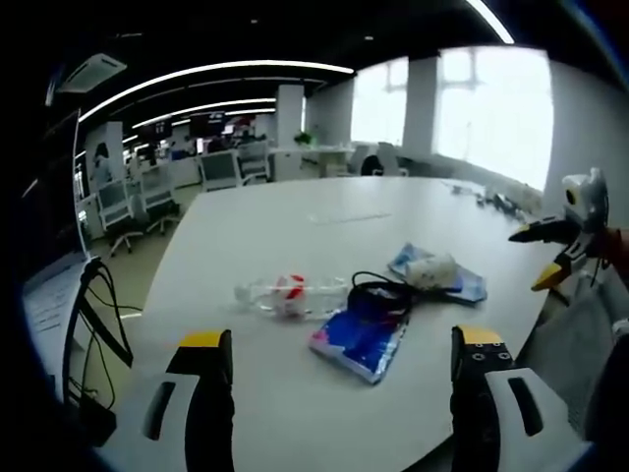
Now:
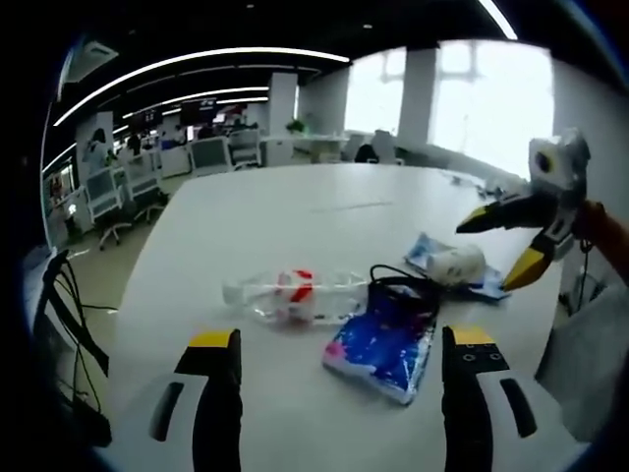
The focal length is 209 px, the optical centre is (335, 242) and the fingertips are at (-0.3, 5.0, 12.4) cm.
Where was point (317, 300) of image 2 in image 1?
[307, 299]
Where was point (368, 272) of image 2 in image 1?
[350, 278]
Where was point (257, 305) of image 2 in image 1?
[261, 302]
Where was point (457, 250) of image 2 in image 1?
[434, 258]
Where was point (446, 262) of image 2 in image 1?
[420, 268]
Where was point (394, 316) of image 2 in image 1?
[370, 313]
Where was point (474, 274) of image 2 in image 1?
[446, 280]
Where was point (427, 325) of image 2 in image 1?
[400, 321]
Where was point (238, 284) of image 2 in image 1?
[247, 286]
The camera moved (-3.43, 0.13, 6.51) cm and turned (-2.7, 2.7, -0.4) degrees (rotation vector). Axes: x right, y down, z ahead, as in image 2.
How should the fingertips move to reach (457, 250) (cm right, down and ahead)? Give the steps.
Match in image 1: (434, 258)
Lens distortion: too large to triangulate
Depth by eye ≈ 28.7 cm
Right of the camera ≈ 19.0 cm
Down from the camera ≈ 1.2 cm
From the fingertips = (right, down, depth) - fingertips = (19.0, 1.2, 28.7) - (-0.3, 5.0, 12.4) = (19.3, -3.8, 16.3) cm
Between the fingers? no
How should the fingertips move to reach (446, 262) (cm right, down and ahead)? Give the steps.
Match in image 1: (420, 268)
Lens distortion: too large to triangulate
Depth by eye ≈ 27.6 cm
Right of the camera ≈ 16.3 cm
Down from the camera ≈ 2.9 cm
From the fingertips = (right, down, depth) - fingertips = (16.3, 2.9, 27.6) - (-0.3, 5.0, 12.4) = (16.6, -2.1, 15.2) cm
Between the fingers? no
